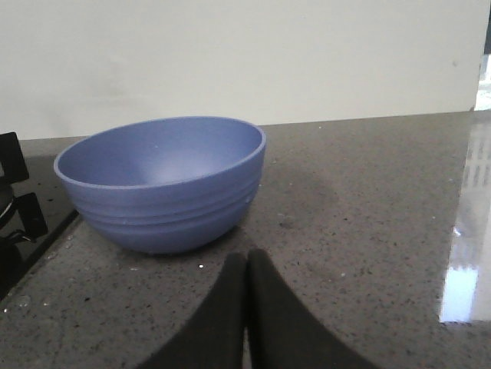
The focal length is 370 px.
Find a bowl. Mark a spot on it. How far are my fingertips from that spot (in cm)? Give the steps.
Where the fingertips would meet: at (250, 278), depth ≈ 11.7 cm
Bowl: at (161, 186), depth ≈ 20.4 cm
Ahead = object depth - fingertip depth = 20.4 - 11.7 = 8.7 cm
Right of the fingertips ≈ -4.8 cm
Down from the fingertips ≈ -2.6 cm
Straight-line distance = √(ahead² + right² + down²) = √(8.7² + (-4.8)² + (-2.6)²) = 10.3 cm
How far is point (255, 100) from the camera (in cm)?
56.8
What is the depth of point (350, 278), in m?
0.237
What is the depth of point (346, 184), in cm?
36.0
